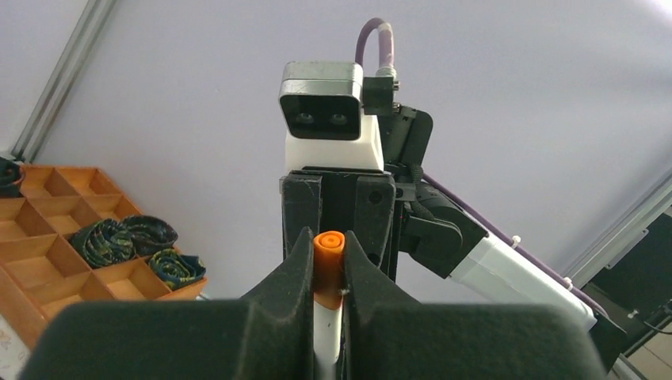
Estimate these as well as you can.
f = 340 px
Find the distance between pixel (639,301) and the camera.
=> 73.1 centimeters
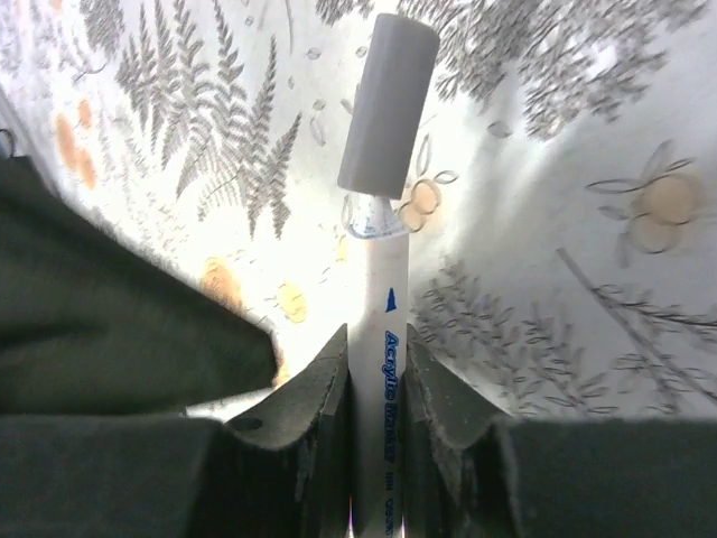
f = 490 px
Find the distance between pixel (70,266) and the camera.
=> 9.1 centimeters
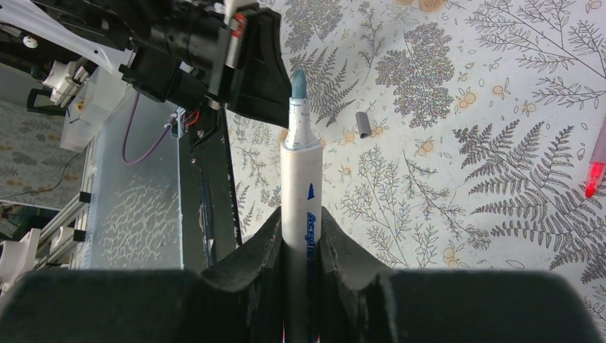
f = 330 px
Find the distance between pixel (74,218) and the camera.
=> 85.5 centimeters
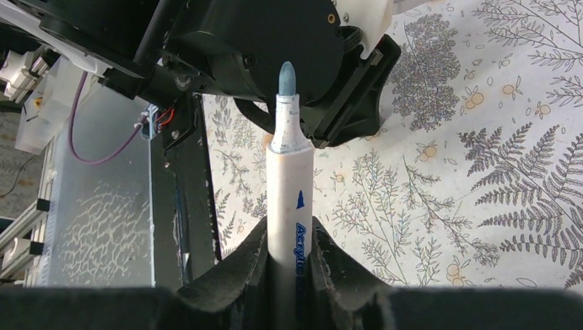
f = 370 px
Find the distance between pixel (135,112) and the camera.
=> 71.1 centimeters
